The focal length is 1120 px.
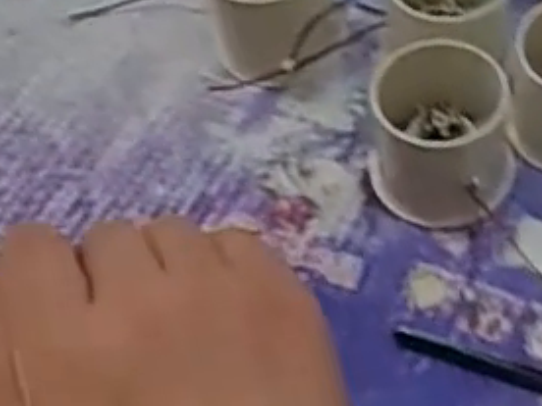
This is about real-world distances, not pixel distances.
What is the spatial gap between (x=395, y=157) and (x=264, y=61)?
0.224 feet

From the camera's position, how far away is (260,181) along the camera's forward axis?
1.509 feet

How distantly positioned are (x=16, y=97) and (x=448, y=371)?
0.226 metres

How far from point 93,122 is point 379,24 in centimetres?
12.9

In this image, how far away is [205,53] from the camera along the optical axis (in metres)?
0.500

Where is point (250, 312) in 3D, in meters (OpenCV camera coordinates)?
(-0.005, 0.028, 0.294)

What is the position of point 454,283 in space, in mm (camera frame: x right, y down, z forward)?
(68, 30, 418)

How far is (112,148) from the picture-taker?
48.5 centimetres

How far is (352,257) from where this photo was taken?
1.419 ft

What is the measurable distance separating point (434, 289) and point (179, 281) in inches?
5.70

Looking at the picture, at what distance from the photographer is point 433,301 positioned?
416 millimetres

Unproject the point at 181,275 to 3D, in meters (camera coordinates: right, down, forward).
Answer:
(-0.023, 0.019, 0.305)

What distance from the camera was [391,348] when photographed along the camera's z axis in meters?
0.406

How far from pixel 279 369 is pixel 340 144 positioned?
7.49 inches

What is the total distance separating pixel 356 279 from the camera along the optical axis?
0.428m

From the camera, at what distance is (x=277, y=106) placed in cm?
47.7

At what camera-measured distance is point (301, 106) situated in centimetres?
47.5

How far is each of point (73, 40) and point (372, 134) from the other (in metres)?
0.149
